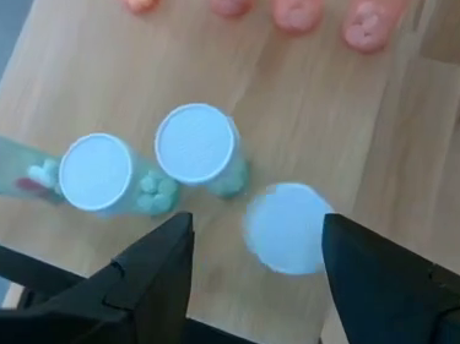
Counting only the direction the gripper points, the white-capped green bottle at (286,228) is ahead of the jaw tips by 0.9 cm.
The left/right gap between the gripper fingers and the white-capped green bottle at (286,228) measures 0.7 cm to the right.
